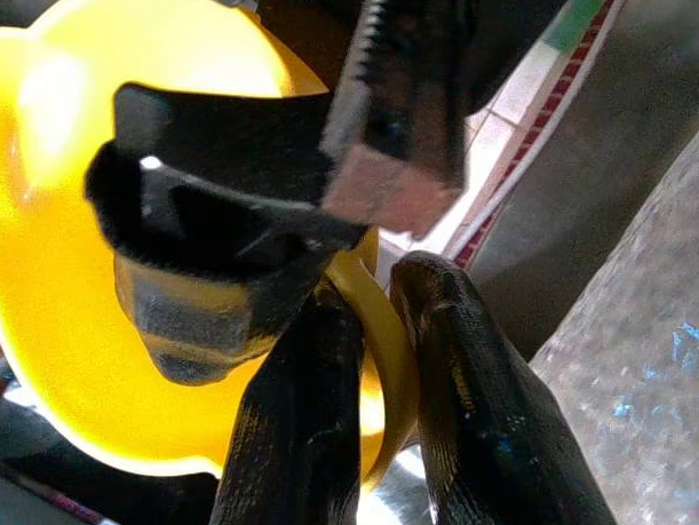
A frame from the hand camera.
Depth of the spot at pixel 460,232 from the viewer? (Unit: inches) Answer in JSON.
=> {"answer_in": 21}
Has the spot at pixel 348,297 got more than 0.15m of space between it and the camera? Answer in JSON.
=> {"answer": false}
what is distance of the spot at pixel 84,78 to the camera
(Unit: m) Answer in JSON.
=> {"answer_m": 0.12}
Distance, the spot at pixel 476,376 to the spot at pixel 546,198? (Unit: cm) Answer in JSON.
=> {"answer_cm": 44}
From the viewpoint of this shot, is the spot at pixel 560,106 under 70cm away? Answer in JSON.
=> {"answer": true}
